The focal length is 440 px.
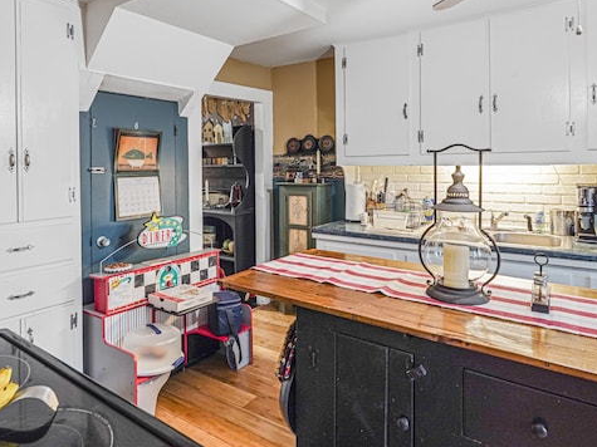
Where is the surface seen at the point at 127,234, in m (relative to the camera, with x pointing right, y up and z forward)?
(-1.19, -0.07, 3.06)

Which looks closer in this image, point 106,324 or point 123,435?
point 123,435

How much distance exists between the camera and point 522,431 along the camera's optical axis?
1187 mm

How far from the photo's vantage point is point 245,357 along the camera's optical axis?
3.24m

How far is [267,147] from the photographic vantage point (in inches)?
175

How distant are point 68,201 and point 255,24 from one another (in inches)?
61.3

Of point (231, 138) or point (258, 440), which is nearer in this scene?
point (258, 440)

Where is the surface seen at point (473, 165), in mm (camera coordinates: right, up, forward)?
(1282, 432, 3279)

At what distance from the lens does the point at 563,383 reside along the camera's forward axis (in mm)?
1127

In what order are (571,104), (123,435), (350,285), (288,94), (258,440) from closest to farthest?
(123,435)
(350,285)
(258,440)
(571,104)
(288,94)

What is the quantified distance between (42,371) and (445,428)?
111 centimetres

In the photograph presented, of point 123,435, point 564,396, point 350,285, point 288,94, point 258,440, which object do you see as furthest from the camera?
point 288,94

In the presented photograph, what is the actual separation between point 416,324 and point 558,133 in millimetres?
2239

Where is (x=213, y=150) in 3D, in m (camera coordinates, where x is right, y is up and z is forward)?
(-0.90, 0.77, 4.63)

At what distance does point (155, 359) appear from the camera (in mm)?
2613

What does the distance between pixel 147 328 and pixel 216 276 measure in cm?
74

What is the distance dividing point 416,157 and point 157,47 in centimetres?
200

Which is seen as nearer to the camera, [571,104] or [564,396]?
[564,396]

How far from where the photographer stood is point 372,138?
357 cm

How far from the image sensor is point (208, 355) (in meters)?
3.39

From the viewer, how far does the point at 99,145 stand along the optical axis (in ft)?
9.40

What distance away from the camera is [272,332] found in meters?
3.92

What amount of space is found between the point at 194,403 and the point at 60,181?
1550 millimetres
